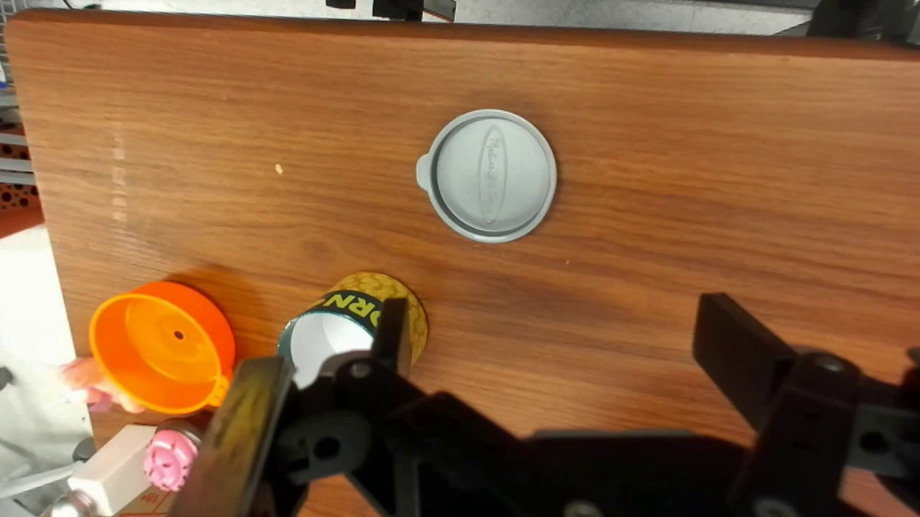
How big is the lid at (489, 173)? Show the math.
Physical size ≈ 6.5 cm
Opposite edges: (438, 134), (543, 215)
Size in the image = √((543 − 438)² + (215 − 134)²) = 133 px
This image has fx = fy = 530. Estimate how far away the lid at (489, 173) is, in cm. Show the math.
Depth = focal length × physical size / size in the image = 530 × 6.5 / 133 = 25.9 cm
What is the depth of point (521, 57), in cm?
24.4
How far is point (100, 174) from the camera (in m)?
0.333
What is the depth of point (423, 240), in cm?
28.6
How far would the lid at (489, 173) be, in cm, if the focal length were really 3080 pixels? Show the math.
Depth = focal length × physical size / size in the image = 3080 × 6.5 / 133 = 150.5 cm
